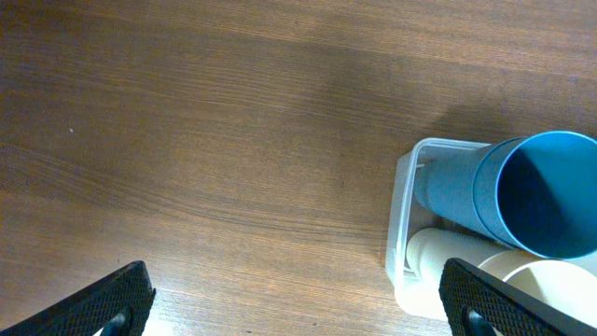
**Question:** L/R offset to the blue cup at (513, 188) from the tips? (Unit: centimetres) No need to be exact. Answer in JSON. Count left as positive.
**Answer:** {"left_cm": -21}

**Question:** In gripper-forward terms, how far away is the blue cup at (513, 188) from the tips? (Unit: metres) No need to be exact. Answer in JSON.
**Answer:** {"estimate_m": 0.19}

